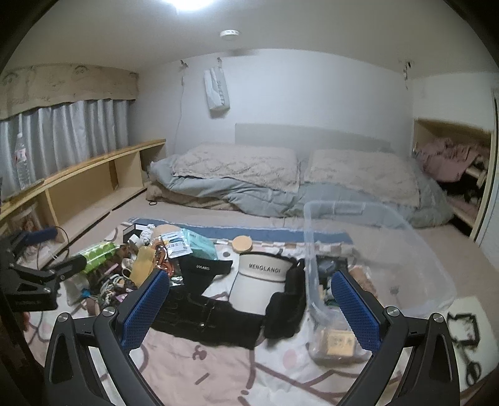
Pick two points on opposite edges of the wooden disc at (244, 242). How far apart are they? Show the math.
Real span ~ 6.9 cm
Edge pixels: (232, 246), (252, 241)
Span in pixels = sqrt((252 - 232)**2 + (246 - 241)**2) = 21 px
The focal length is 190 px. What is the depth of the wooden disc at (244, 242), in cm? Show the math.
Distance = focal length * real span / span in pixels = 190 * 6.9 / 21 = 62.4 cm
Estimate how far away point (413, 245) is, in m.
0.315
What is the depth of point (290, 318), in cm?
36.9
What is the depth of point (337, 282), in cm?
10.5
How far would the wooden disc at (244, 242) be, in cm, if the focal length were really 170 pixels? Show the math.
Distance = focal length * real span / span in pixels = 170 * 6.9 / 21 = 55.9 cm
